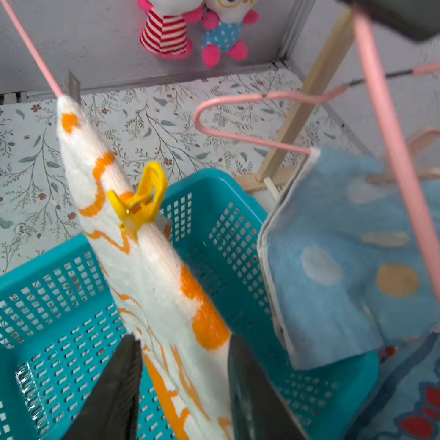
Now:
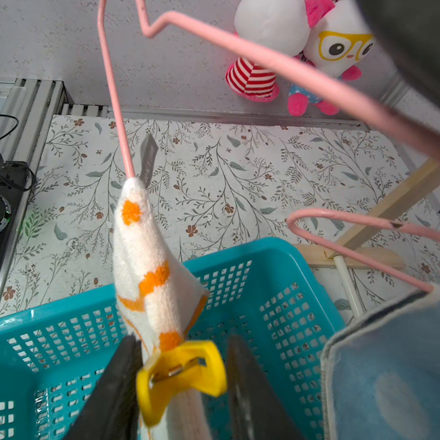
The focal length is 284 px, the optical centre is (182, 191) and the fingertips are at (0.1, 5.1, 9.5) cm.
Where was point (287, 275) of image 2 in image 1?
[223, 198]
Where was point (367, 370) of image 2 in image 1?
[293, 248]
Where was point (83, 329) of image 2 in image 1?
[48, 292]
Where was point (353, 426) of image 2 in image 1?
[289, 290]
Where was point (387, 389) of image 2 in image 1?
[310, 257]
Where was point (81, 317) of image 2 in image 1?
[43, 278]
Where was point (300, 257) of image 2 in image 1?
[232, 180]
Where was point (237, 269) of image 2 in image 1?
[180, 204]
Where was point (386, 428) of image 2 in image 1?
[312, 283]
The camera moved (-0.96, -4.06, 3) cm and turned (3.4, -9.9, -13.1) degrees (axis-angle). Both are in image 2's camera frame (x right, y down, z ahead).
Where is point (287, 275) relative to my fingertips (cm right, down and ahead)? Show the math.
In image 1: (223, 198)
Lens distortion: small, but non-square pixels can throw off triangulation
Estimated depth ≈ 32.2 cm
Right of the camera ≈ 11.9 cm
Down from the camera ≈ 8.9 cm
Offset = (right, down, depth) - fingertips = (11.9, 8.9, 32.2) - (0.1, 5.1, 9.5) = (11.8, 3.8, 22.7) cm
Would closing now pinch that exact spot? no
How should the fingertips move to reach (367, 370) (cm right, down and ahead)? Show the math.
In image 1: (293, 248)
Lens distortion: small, but non-square pixels can throw off triangulation
Estimated depth ≈ 25.4 cm
Right of the camera ≈ 16.5 cm
Down from the camera ≈ 15.0 cm
Offset = (right, down, depth) - fingertips = (16.5, 15.0, 25.4) - (0.1, 5.1, 9.5) = (16.4, 9.9, 15.9) cm
Would closing now pinch that exact spot? no
